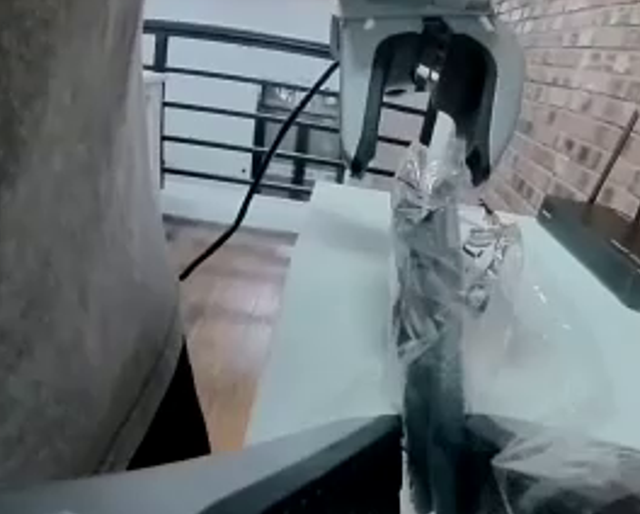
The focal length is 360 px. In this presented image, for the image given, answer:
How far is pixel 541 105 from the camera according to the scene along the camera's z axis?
94.9 cm

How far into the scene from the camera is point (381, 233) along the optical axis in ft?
1.314

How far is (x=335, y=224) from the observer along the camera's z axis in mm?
413

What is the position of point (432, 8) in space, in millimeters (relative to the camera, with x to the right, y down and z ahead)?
(61, -154, 189)

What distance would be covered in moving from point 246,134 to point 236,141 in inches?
2.78

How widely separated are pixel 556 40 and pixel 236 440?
1534mm

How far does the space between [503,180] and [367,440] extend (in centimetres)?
131.4

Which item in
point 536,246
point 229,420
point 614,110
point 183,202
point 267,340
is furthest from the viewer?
point 183,202

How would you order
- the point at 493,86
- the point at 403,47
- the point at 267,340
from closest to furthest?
the point at 493,86, the point at 403,47, the point at 267,340

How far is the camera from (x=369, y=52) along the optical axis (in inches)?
7.73

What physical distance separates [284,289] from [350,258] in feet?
0.263

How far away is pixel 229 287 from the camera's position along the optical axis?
5.245 feet

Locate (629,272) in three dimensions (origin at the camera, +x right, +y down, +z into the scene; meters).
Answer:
(0.332, 0.022, 0.304)

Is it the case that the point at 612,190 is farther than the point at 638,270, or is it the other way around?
the point at 612,190

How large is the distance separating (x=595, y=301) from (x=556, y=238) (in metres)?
0.162

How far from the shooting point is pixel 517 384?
0.718 ft

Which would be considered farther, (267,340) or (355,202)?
(267,340)

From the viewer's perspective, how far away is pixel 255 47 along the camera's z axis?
1.855m

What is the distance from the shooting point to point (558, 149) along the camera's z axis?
0.838 metres

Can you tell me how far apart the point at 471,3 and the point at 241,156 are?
208.3cm

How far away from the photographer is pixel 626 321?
0.281m

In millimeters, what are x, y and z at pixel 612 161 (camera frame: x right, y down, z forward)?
(477, -162, 464)

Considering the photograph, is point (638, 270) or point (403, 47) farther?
point (638, 270)
